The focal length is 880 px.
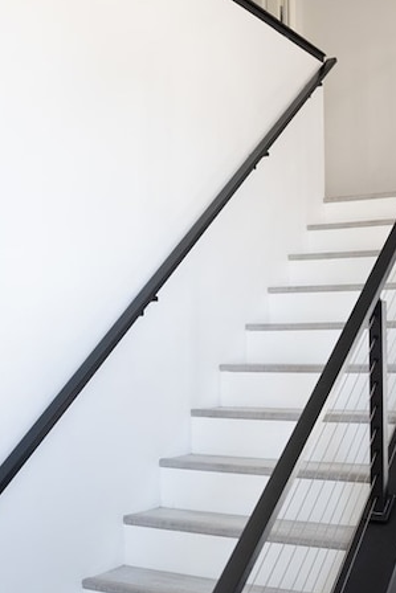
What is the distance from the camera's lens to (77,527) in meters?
3.22

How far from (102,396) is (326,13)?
4014 millimetres

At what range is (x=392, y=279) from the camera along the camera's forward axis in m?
3.99

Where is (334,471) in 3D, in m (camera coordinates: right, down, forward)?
(0.49, 0.62, 3.12)

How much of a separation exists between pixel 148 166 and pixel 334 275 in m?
1.39

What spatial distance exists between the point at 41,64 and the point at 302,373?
1.75 meters

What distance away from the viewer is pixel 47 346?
10.2ft

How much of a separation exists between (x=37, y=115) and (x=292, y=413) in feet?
5.23

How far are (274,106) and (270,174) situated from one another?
0.39 metres

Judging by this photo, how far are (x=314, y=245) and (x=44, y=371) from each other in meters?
2.36

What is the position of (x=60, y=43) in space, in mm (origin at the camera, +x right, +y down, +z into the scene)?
(-511, -942, 3235)

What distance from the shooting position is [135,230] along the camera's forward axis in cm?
364

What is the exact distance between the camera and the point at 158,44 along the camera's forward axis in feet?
12.6

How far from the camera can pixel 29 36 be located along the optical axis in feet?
10.1

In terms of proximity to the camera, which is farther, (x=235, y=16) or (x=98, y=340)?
(x=235, y=16)

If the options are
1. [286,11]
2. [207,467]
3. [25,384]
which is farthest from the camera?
[286,11]

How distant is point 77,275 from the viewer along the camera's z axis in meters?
3.28

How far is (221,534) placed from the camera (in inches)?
127

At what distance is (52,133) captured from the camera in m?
3.18

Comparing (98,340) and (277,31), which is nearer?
(98,340)

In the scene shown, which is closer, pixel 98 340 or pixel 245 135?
pixel 98 340

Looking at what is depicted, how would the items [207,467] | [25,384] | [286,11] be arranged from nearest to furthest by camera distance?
[25,384], [207,467], [286,11]

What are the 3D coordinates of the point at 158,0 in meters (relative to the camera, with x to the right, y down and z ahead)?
(-0.18, -1.31, 3.84)
